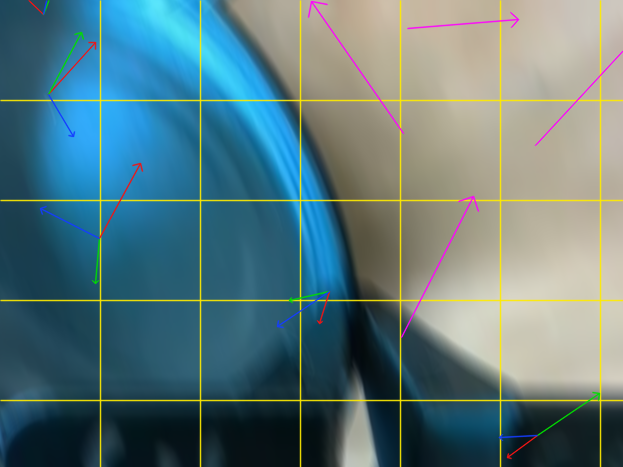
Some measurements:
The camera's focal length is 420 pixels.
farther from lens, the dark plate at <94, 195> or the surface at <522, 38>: the dark plate at <94, 195>
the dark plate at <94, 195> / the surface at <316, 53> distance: 3.3 in
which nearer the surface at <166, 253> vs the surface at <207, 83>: the surface at <207, 83>
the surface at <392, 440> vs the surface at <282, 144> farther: the surface at <282, 144>
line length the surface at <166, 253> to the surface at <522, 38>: 4.4 in
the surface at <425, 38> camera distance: 3.6 in
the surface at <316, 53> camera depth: 3.9 in
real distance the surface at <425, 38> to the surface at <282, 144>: 1.6 in
